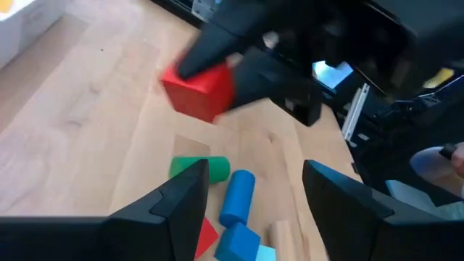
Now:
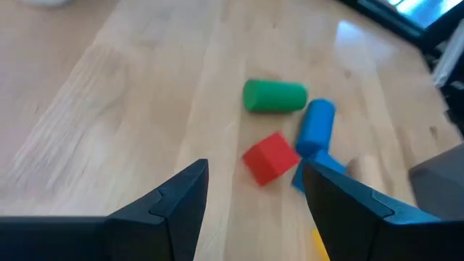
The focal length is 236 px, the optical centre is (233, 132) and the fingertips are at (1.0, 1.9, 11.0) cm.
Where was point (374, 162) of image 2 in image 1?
[288, 226]
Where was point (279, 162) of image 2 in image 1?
[203, 240]
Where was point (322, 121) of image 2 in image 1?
[242, 193]
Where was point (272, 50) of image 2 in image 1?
[201, 121]
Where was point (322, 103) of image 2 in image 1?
[243, 174]
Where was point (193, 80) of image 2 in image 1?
[120, 159]
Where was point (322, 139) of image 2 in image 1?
[241, 212]
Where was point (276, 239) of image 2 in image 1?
out of view
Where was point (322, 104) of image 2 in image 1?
[243, 175]
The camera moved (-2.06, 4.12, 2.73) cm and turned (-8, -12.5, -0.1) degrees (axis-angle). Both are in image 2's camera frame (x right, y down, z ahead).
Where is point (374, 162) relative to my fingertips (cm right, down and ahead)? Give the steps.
In image 1: (288, 226)
Lens distortion: small
With the camera's turn undone = (288, 226) rotated by (8, 12.5, 0.1) degrees = (342, 195)
Parallax in y = 195 - 162 = 33 px
Pixels from centre = 195 - 132 = 63 px
Depth = (focal length × move down - pixels from centre × move ahead) / parallax = (236 × 4.12 - 63 × 2.73) / 33 = (972.32 - 171.99) / 33 = 800.33 / 33 = 24.3 cm
Right of the camera = (x - centre x) × depth / focal length = (374 - 233) × 24.3 / 236 = 14.5 cm
Down from the camera = (y - centre y) × depth / focal length = (162 - 132) × 24.3 / 236 = 3.1 cm
Offset = (right, down, depth) - fingertips = (14.5, 3.1, 24.3) - (1.0, 1.9, 11.0) = (13.5, 1.2, 13.3) cm
Would the fingertips close on that exact spot? no
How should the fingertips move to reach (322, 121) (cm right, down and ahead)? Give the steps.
In image 1: (242, 193)
Lens distortion: small
With the camera's turn undone = (242, 193) rotated by (8, 12.5, 0.1) degrees = (294, 160)
Parallax in y = 160 - 121 = 39 px
Pixels from centre = 160 - 132 = 28 px
Depth = (focal length × move down - pixels from centre × move ahead) / parallax = (236 × 4.12 - 28 × 2.73) / 39 = (972.32 - 76.44) / 39 = 895.88 / 39 = 23.0 cm
Right of the camera = (x - centre x) × depth / focal length = (322 - 233) × 23.0 / 236 = 8.7 cm
Down from the camera = (y - centre y) × depth / focal length = (121 - 132) × 23.0 / 236 = -1.1 cm
Offset = (right, down, depth) - fingertips = (8.7, -1.1, 23.0) - (1.0, 1.9, 11.0) = (7.7, -3.0, 12.0) cm
Would the fingertips close on that exact spot? no
